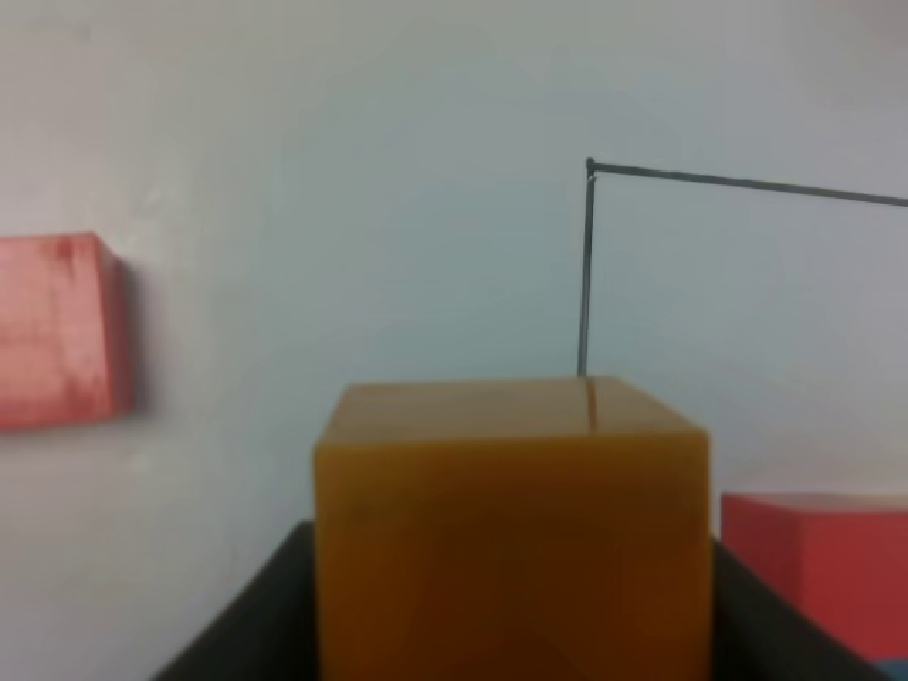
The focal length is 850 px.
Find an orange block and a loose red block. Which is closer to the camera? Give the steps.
Orange block: at (511, 527), depth ~ 9.5 cm
Loose red block: at (57, 331), depth ~ 19.6 cm
Comparison: 9.5 < 19.6
Closer: orange block
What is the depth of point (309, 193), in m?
0.246
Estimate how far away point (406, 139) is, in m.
0.255
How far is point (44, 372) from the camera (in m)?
0.195
